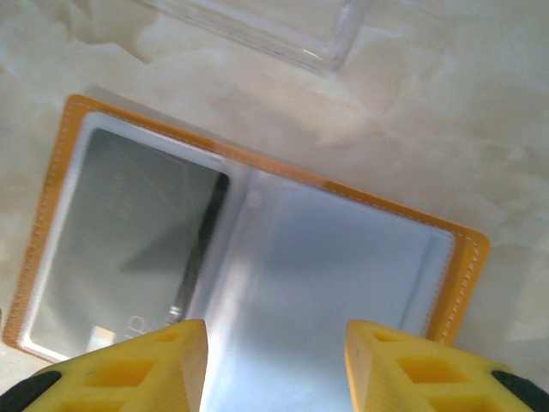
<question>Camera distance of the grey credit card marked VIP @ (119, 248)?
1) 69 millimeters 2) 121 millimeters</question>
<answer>2) 121 millimeters</answer>
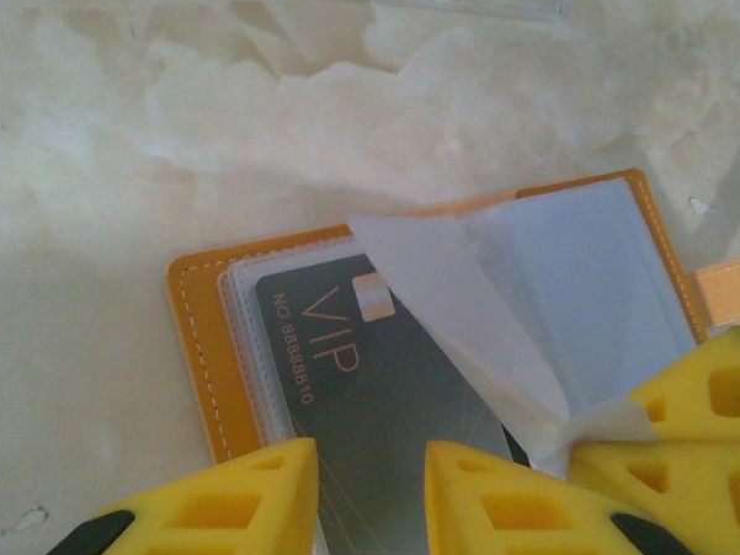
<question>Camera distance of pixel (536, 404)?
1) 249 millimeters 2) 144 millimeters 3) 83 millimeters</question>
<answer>3) 83 millimeters</answer>
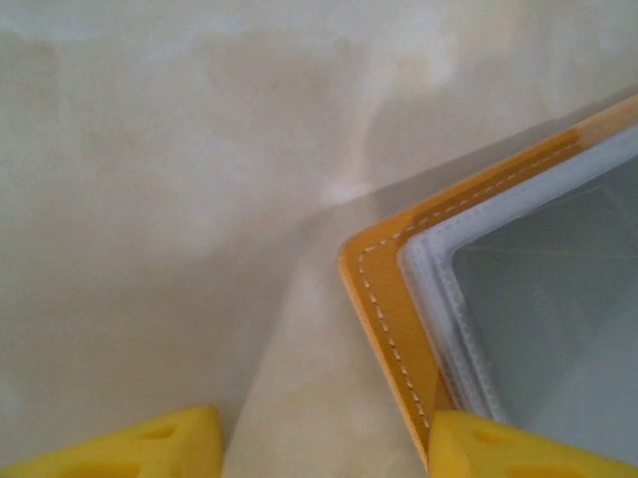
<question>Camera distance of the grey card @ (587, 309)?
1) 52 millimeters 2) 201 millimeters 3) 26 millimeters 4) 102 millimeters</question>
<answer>4) 102 millimeters</answer>
